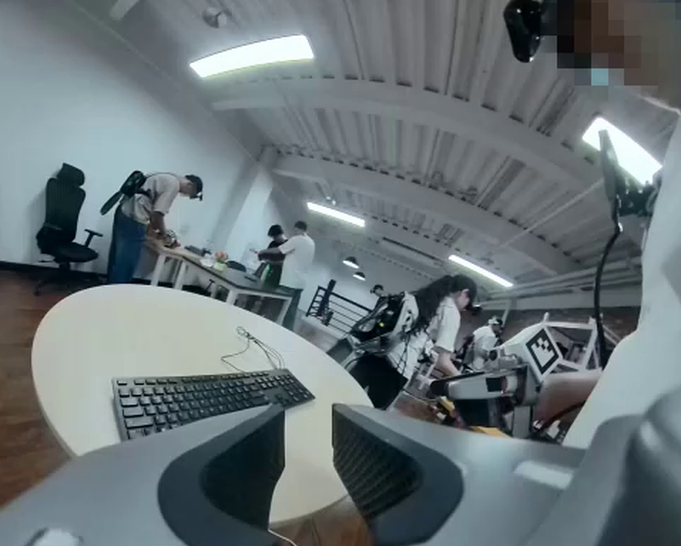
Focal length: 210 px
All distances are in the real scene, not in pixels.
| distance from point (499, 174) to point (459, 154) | 0.44 metres |
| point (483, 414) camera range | 0.25 metres |
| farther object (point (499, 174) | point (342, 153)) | point (342, 153) |
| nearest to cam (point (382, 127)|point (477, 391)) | point (477, 391) |
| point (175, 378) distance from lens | 0.29 metres |
